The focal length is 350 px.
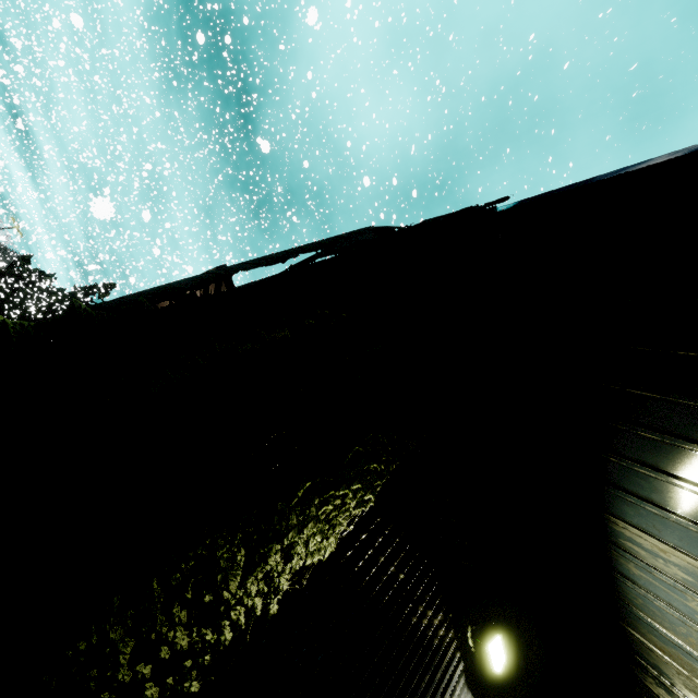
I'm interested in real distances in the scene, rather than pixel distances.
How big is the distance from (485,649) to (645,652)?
268cm

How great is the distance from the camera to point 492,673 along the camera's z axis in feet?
13.1

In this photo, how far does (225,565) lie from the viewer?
70.5 inches

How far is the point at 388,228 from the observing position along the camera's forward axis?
2998 millimetres

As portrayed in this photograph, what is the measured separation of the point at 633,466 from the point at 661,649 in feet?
8.95

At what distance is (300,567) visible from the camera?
2342 mm

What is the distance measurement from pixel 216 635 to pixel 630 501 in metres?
4.54

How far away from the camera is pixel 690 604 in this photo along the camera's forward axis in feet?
12.6

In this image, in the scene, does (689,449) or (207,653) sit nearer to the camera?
(207,653)

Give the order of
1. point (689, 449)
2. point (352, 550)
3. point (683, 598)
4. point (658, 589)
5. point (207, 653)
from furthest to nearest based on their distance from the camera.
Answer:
point (658, 589) > point (683, 598) > point (689, 449) > point (352, 550) > point (207, 653)

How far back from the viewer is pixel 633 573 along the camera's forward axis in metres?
4.38

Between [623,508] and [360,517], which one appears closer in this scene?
[360,517]

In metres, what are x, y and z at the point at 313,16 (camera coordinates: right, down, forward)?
(-0.31, -2.88, 3.03)

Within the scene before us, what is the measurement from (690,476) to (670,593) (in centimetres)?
179

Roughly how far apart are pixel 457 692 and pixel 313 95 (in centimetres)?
1434

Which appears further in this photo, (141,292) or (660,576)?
(660,576)

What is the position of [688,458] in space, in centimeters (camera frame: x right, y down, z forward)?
(322, 104, 330)

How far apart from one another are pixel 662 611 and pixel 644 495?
5.45 feet

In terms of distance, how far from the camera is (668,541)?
12.5 ft

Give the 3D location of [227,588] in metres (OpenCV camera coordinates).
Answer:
(-0.62, 1.23, 1.79)

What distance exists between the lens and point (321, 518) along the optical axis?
223 centimetres

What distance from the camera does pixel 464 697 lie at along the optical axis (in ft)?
12.3

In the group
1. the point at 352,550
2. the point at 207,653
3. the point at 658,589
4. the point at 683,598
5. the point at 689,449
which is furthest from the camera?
the point at 658,589
